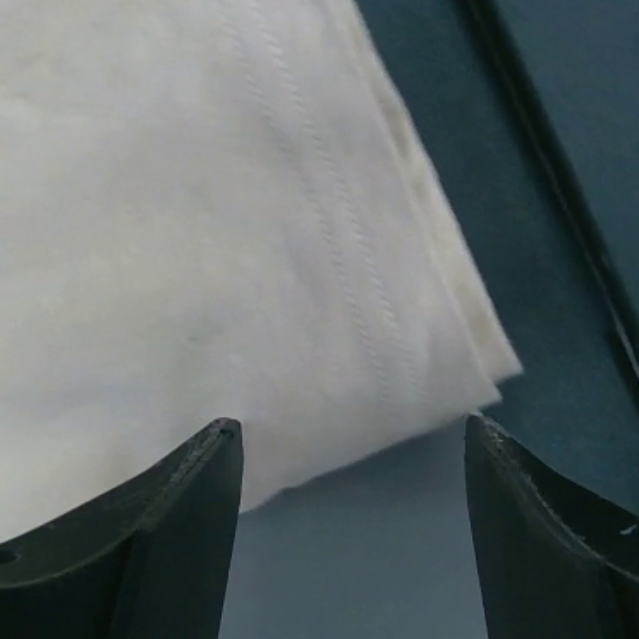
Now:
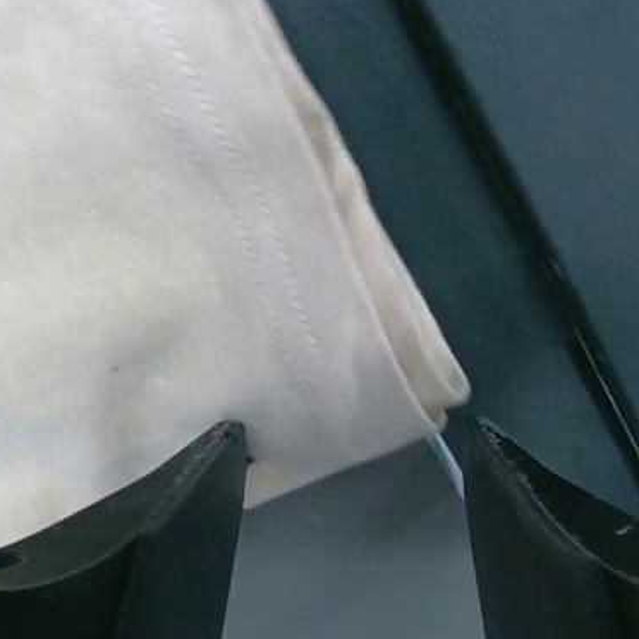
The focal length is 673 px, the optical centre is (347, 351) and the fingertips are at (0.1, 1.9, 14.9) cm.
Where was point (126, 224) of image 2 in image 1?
[211, 204]
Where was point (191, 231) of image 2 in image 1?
[272, 213]
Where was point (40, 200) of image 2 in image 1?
[133, 179]
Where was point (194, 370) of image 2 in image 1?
[267, 343]
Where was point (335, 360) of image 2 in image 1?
[410, 334]
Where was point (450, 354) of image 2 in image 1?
[504, 336]
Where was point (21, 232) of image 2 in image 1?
[113, 208]
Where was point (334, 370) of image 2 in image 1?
[408, 343]
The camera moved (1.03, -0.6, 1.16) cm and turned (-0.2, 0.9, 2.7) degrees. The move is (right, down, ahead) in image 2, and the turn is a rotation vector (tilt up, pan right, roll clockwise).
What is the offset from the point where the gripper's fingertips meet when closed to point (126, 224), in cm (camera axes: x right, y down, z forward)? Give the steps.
Same point in image 1: (211, 204)
Lens distortion: small
Without the rotation = (211, 204) rotated by (0.2, -0.9, -2.7) degrees = (193, 208)
Shift in x = 193 - 126 = 67 px
Pixels from centre = 193 - 347 = -154 px
Depth = (focal length × move right - pixels from centre × move ahead) / shift = (673 × 1.03 - (-154) × 1.16) / 67 = (693.19 - (-178.64)) / 67 = 871.83 / 67 = 13.0 cm
Right of the camera = (x - centre x) × depth / focal length = (126 - 347) × 13.0 / 673 = -4.3 cm
Down from the camera = (y - centre y) × depth / focal length = (224 - 351) × 13.0 / 673 = -2.5 cm
From the fingertips = (right, down, depth) - fingertips = (-4.3, -2.5, 13.0) - (0.1, 1.9, 14.9) = (-4.4, -4.4, -1.9) cm
Between the fingers? no
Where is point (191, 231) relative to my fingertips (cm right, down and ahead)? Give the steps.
Same point in image 1: (272, 213)
Lens distortion: small
Without the rotation = (272, 213) rotated by (0.2, -0.9, -2.7) degrees = (255, 214)
Shift in x = 255 - 191 = 64 px
Pixels from centre = 255 - 347 = -92 px
Depth = (focal length × move right - pixels from centre × move ahead) / shift = (673 × 1.03 - (-92) × 1.16) / 64 = (693.19 - (-106.72)) / 64 = 799.91 / 64 = 12.5 cm
Right of the camera = (x - centre x) × depth / focal length = (191 - 347) × 12.5 / 673 = -2.9 cm
Down from the camera = (y - centre y) × depth / focal length = (231 - 351) × 12.5 / 673 = -2.2 cm
From the fingertips = (right, down, depth) - fingertips = (-2.9, -2.2, 12.5) - (0.1, 1.9, 14.9) = (-3.0, -4.1, -2.4) cm
Between the fingers? no
